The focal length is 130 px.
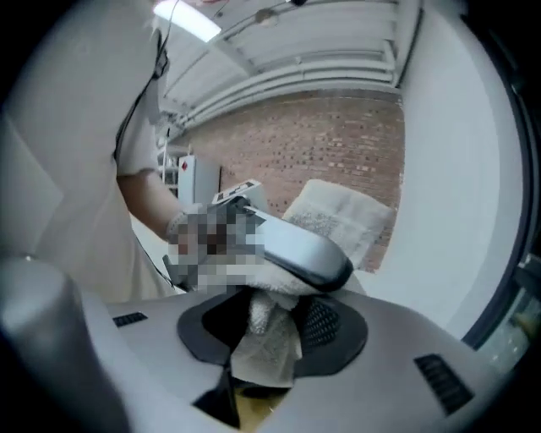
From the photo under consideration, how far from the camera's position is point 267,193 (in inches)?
72.53
